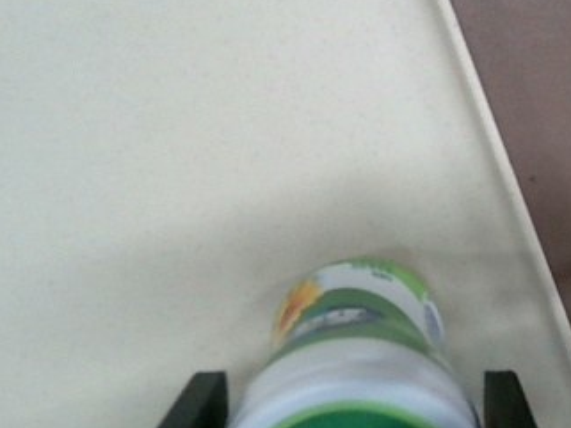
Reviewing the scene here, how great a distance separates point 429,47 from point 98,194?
0.113 metres

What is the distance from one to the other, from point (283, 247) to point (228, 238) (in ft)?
0.058

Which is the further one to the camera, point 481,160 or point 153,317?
point 153,317

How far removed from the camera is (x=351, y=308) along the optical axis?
17.0 centimetres

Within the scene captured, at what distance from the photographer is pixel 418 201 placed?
204 millimetres

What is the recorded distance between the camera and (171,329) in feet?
0.754

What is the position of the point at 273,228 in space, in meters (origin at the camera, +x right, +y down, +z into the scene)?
(-0.003, 0.004, 0.216)

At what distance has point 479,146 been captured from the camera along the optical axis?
0.197 meters

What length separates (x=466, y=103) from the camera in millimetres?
196

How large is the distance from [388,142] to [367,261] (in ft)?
0.118

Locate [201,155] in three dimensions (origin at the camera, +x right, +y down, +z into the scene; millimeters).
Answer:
(-25, -18, 218)

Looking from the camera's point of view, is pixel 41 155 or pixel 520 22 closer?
pixel 520 22

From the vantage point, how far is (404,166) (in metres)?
0.203

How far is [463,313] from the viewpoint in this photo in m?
0.206

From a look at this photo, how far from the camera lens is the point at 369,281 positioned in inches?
7.56

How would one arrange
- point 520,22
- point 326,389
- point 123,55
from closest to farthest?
point 326,389, point 520,22, point 123,55

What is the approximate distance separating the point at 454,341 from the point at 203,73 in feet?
0.369
